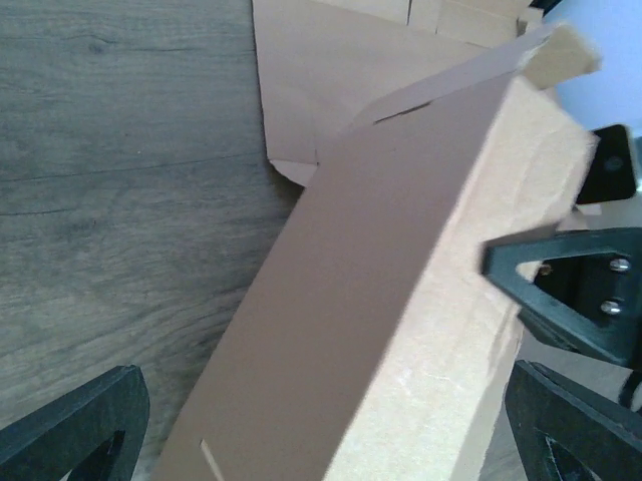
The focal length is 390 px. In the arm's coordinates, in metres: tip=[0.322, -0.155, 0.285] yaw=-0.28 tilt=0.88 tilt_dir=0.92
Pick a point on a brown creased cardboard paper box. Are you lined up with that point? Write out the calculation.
Brown creased cardboard paper box: pixel (359, 365)
Going straight down, the gripper lands at: (208, 393)
Gap right in the image ≈ 0.046 m
Gap up in the image ≈ 0.010 m
Image right, in the arm's axes = (cos(yaw), sin(yaw)) = (cos(-0.28), sin(-0.28)) = (0.961, -0.276)
Image up, in the arm's axes = (-sin(yaw), cos(yaw)) = (0.276, 0.961)
Move = gap right * image right + gap up * image up = 0.046 * (0.961, -0.276) + 0.010 * (0.276, 0.961) = (0.047, -0.003) m
Goal = tip + move = (0.322, -0.155) + (0.047, -0.003) = (0.369, -0.158) m
Length of the move = sqrt(0.047^2 + (-0.003)^2) = 0.047 m
Lined up (within 0.02 m)? 0.047 >= 0.02, so no
